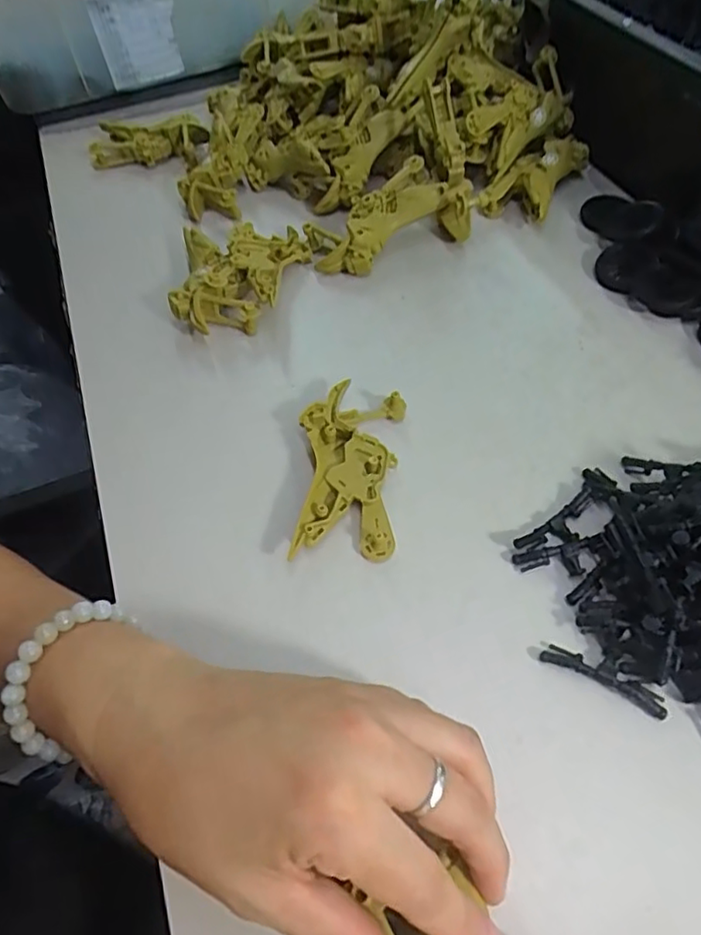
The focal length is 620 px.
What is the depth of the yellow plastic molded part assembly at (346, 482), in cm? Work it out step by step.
Edge pixels: (393, 392), (379, 562)
Physical size ≈ 8.6 cm
Size in pixels = sqrt((393 - 379)^2 + (562 - 392)^2) = 171 px
Depth = focal length * physical size / size in pixels = 620 * 8.6 / 171 = 31.2 cm
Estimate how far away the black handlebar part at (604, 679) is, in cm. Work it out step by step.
Edge pixels: (541, 650), (668, 714)
Physical size ≈ 5.7 cm
Size in pixels = sqrt((668 - 541)^2 + (714 - 650)^2) = 142 px
Depth = focal length * physical size / size in pixels = 620 * 5.7 / 142 = 24.9 cm
